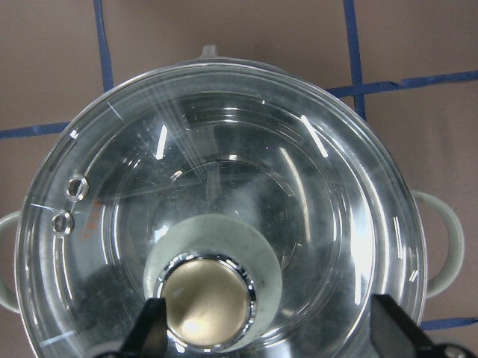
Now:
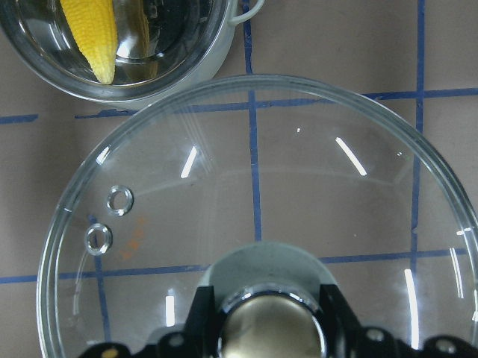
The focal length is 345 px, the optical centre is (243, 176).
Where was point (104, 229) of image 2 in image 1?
moved
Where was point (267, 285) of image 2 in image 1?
moved
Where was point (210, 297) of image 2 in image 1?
on the gripper
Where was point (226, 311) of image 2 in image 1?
moved
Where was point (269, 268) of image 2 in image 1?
moved
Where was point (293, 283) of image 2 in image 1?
moved
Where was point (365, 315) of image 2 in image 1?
out of view
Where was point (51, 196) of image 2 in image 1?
out of view
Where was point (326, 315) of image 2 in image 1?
on the gripper
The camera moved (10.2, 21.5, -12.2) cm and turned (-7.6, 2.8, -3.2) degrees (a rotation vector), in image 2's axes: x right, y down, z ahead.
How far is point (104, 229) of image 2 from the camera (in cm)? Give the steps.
Match in image 1: it moved, so can't triangulate
Estimated depth ~ 27.0 cm
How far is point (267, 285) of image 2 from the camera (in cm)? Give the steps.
Match in image 1: it moved, so can't triangulate
Estimated depth ~ 13.9 cm
